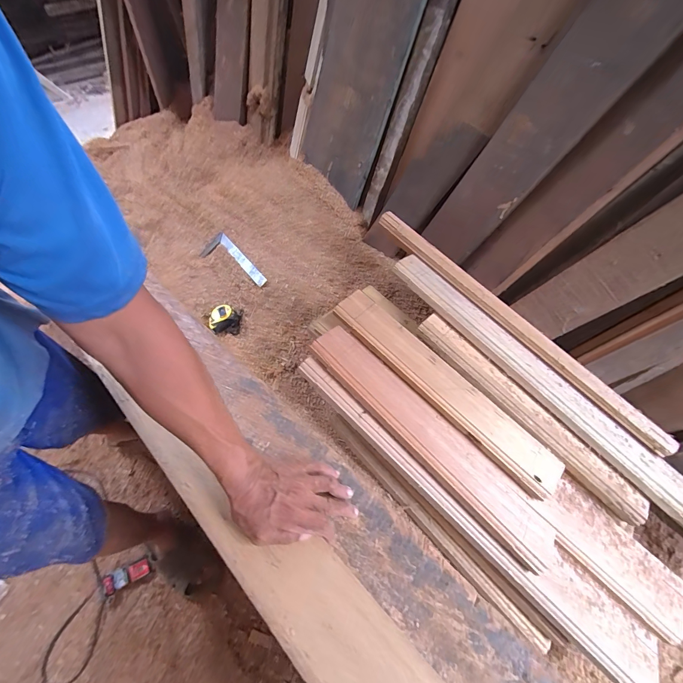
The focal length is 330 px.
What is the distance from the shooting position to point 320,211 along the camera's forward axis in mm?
1031

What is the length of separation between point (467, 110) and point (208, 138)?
981 mm

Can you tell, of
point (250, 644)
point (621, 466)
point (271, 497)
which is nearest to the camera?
point (271, 497)

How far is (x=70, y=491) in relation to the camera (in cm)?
57.4

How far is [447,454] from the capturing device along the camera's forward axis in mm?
557

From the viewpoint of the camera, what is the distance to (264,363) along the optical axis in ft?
2.53

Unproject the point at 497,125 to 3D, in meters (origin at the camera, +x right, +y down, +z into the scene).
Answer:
(0.312, -0.431, 0.666)

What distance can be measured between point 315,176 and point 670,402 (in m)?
1.04

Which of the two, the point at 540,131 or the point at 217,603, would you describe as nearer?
the point at 540,131

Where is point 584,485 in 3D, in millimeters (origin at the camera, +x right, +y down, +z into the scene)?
(431, 256, 591)

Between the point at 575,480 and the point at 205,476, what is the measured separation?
63.2 centimetres

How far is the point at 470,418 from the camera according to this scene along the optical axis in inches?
23.52

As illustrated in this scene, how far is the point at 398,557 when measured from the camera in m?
0.44

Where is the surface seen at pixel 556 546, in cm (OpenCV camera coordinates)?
(36.0, 34.4, 55.8)

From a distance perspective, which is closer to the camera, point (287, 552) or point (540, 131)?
point (287, 552)

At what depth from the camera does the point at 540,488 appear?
0.56 meters

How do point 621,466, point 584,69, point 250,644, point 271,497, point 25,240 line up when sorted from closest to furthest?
1. point 25,240
2. point 271,497
3. point 584,69
4. point 621,466
5. point 250,644

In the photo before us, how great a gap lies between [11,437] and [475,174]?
0.93 metres

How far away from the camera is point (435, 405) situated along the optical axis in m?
0.62

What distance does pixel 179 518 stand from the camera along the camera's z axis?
3.405 ft

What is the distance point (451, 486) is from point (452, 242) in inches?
21.56

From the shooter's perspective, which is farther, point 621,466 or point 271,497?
point 621,466

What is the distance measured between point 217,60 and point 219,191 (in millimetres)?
482
